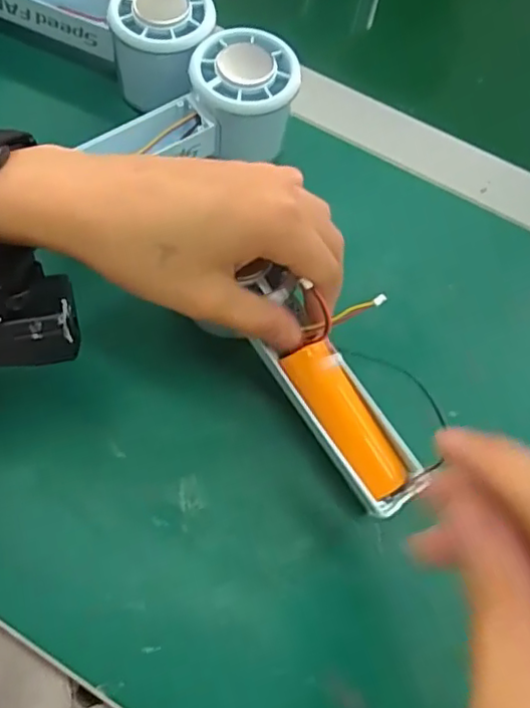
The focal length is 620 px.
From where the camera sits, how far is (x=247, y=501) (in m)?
0.29

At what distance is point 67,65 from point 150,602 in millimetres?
304

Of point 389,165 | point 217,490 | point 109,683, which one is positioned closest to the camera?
point 109,683

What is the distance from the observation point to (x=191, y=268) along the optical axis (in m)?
0.22

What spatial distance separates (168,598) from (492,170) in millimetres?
289

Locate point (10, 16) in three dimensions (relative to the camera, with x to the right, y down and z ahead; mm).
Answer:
(-154, -204, 344)

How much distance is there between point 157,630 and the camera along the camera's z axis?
0.27 meters

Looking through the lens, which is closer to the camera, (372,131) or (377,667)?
(377,667)

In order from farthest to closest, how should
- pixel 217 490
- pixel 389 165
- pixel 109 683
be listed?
pixel 389 165
pixel 217 490
pixel 109 683

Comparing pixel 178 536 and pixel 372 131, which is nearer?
pixel 178 536

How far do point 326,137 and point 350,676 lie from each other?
272mm

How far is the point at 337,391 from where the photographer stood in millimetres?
272

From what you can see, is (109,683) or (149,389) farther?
(149,389)

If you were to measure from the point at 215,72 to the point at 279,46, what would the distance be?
0.04 m

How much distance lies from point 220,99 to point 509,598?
0.24 m

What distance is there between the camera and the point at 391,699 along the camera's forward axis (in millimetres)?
272

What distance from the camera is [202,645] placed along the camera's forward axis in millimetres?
272

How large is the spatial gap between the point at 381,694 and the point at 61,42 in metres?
0.37

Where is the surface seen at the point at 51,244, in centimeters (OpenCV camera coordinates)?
(-7.6, -4.0, 21.6)

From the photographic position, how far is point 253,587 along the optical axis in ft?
0.92

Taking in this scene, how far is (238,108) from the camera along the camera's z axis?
0.30 m

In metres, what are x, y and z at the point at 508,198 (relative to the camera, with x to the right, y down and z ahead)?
(0.145, -0.094, 0.365)

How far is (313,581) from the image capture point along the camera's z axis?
0.28 metres
